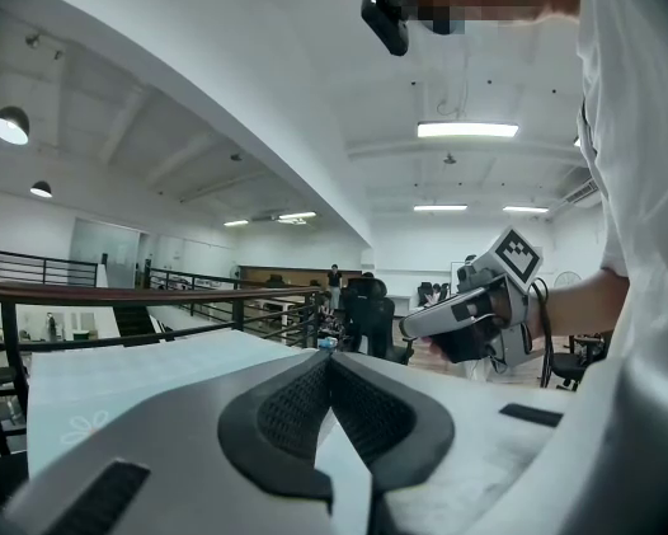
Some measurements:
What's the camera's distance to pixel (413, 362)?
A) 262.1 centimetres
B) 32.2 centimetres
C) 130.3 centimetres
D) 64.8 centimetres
A)
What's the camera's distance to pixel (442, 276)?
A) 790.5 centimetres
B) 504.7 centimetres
B)
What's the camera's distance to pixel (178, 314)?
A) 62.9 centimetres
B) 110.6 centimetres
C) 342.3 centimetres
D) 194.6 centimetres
C)
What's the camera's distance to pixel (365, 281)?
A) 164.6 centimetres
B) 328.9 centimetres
A)
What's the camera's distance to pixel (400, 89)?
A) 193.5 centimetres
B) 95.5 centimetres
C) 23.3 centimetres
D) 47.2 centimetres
A)
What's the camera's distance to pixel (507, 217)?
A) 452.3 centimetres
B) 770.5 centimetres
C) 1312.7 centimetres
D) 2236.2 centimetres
A)
